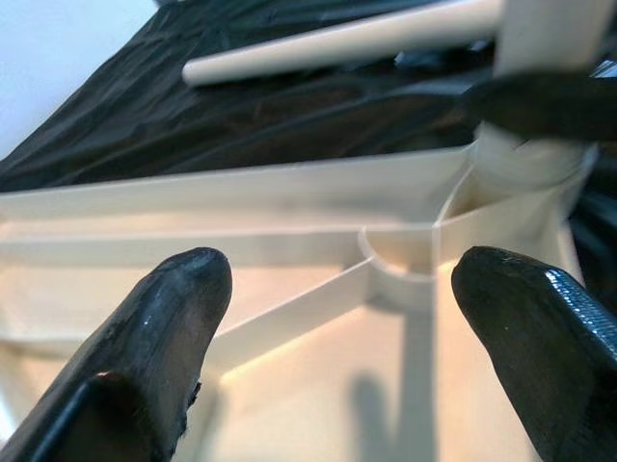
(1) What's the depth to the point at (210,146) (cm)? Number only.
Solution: 34.5
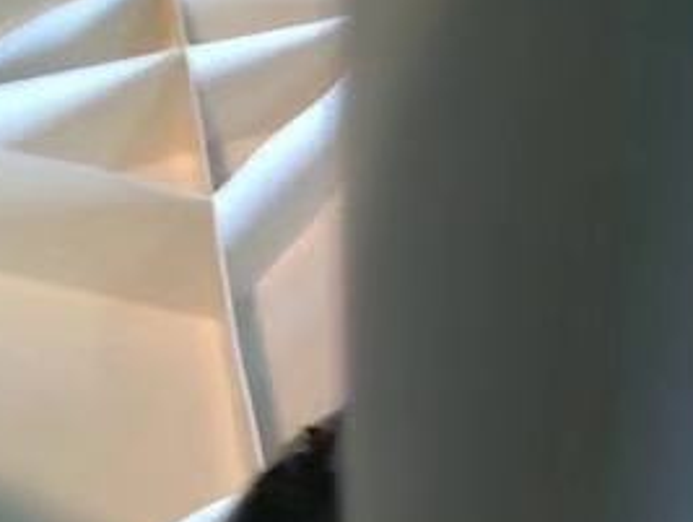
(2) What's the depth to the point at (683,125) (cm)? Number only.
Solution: 4.4
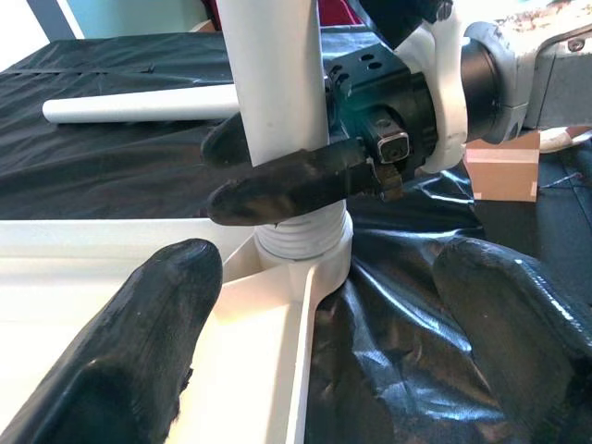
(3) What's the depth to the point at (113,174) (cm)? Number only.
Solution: 34.3
